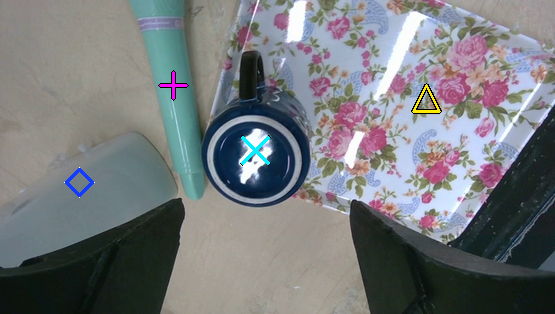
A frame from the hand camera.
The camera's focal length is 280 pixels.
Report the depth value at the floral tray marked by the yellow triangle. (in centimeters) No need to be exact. Approximately 27 centimeters
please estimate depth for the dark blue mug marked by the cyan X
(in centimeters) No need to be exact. Approximately 20 centimeters
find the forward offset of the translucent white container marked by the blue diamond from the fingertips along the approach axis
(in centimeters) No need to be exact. Approximately 5 centimeters
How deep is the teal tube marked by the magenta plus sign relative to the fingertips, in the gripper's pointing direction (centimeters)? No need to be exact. Approximately 13 centimeters
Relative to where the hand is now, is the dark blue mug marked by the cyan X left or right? Left
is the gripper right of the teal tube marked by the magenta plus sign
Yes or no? Yes
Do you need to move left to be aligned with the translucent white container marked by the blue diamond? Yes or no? Yes
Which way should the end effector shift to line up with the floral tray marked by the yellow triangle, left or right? Right
